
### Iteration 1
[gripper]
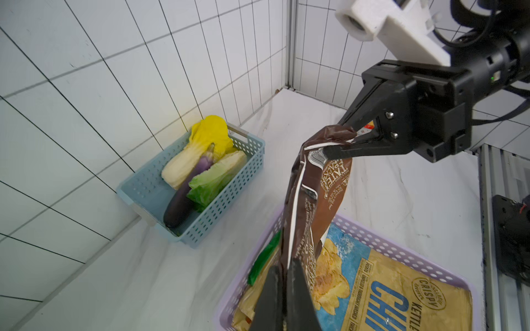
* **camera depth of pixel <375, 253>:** 13 inches
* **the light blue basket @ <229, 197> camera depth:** 17 inches

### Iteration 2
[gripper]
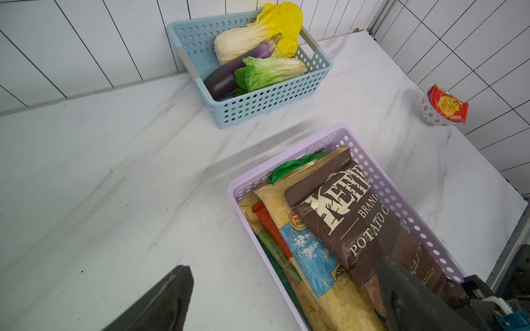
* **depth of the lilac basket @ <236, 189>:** 11 inches
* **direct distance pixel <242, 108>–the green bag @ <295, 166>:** 6 inches
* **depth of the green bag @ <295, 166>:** 13 inches
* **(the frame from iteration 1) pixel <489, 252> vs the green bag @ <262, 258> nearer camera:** the green bag @ <262, 258>
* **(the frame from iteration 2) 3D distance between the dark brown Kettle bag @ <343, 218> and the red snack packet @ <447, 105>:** 20 inches
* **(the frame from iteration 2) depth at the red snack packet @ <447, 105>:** 20 inches
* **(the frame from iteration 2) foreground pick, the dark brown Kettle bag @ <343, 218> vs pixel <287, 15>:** the dark brown Kettle bag @ <343, 218>
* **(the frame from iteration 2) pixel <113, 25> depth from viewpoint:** 12 inches
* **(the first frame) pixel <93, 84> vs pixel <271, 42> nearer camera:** pixel <93, 84>
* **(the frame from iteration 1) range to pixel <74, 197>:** 14 inches
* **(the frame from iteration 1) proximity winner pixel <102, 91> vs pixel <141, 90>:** pixel <102, 91>
